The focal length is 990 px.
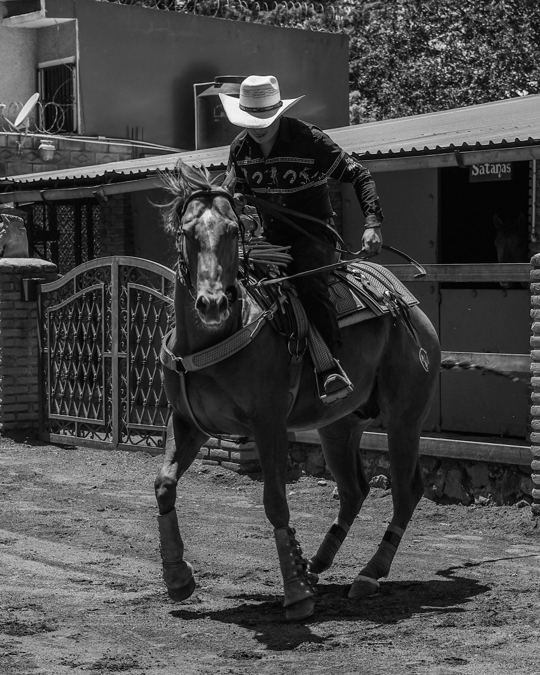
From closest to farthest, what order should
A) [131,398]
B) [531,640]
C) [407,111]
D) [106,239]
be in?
[531,640], [131,398], [106,239], [407,111]

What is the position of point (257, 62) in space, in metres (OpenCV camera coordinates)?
(-0.29, -6.33, 22.83)

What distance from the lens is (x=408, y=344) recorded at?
6.34m

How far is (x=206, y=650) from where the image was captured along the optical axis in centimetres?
476

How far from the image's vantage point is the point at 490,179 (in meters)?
10.3

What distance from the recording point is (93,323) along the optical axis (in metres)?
11.3

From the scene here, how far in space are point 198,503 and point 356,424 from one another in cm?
263

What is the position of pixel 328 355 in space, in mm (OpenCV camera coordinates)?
(332, 100, 5605)

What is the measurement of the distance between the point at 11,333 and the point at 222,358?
725cm

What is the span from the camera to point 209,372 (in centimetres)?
517

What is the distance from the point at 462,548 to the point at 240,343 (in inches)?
113

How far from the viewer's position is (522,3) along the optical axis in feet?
86.1

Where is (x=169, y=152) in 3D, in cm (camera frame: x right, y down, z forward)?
(-184, -341, 1825)

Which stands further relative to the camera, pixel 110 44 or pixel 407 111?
pixel 407 111

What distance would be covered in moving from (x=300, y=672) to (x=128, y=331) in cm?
670

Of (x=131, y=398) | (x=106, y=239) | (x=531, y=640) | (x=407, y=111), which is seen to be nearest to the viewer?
(x=531, y=640)

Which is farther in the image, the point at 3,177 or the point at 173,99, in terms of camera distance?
the point at 173,99

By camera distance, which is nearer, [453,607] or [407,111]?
[453,607]

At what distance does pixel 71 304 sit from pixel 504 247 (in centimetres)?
492

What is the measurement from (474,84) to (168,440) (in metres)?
23.2

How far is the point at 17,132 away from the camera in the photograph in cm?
1730

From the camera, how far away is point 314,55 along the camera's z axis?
23.7 metres

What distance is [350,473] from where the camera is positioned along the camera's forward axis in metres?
6.47
